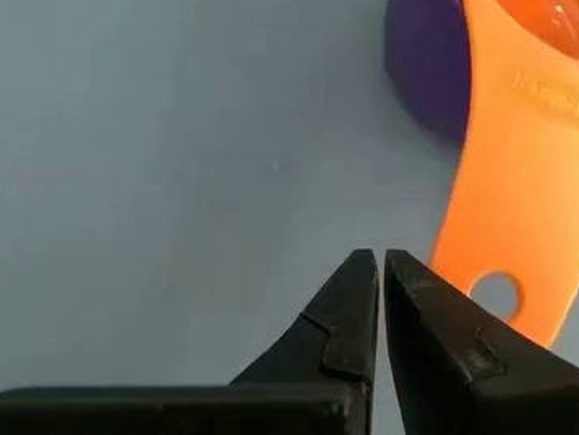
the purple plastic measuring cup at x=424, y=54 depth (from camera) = 13.8 centimetres.
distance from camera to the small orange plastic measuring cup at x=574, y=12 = 15.5 centimetres.
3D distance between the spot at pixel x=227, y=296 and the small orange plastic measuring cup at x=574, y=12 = 13.5 centimetres.
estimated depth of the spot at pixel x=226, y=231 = 14.4 centimetres.
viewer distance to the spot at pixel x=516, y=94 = 10.5 centimetres.
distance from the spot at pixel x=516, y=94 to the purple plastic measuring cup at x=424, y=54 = 3.9 centimetres.
